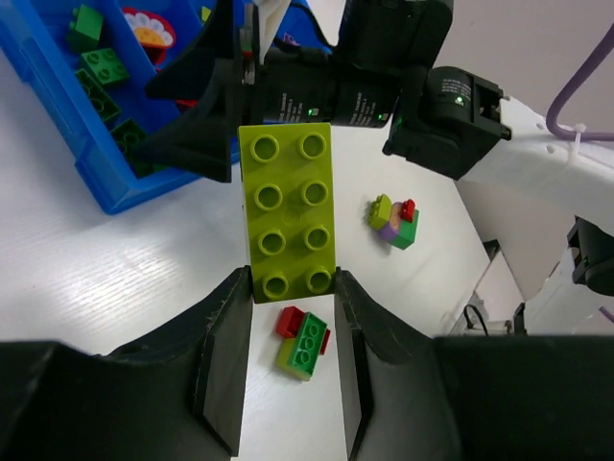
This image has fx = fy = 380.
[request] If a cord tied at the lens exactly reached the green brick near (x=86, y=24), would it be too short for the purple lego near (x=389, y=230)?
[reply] yes
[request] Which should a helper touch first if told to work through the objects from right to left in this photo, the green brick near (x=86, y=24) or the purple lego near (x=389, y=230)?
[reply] the purple lego
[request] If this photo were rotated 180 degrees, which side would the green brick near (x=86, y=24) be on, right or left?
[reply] right
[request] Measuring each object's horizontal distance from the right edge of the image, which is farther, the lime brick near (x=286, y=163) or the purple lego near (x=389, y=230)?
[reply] the lime brick
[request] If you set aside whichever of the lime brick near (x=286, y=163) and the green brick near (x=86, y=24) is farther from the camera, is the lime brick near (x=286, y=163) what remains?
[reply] yes
